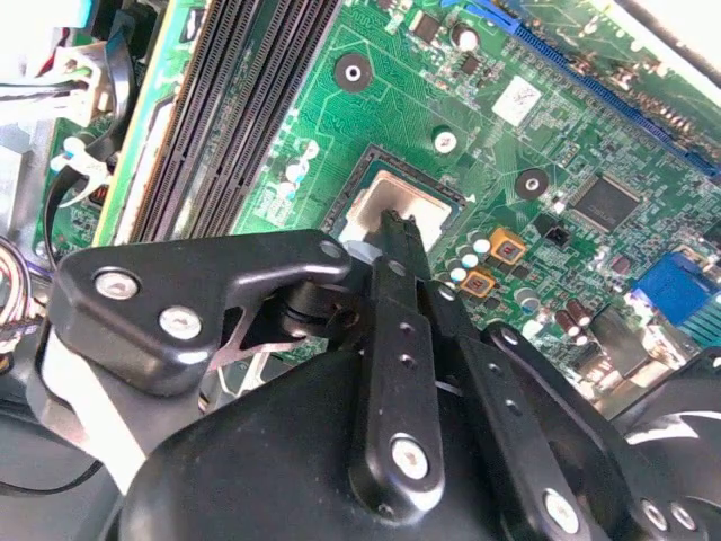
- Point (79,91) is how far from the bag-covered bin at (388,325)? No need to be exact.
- No bag-covered bin in view, so I can't say.
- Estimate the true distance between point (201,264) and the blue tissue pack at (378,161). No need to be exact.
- This image doesn't seem to have a blue tissue pack in it.
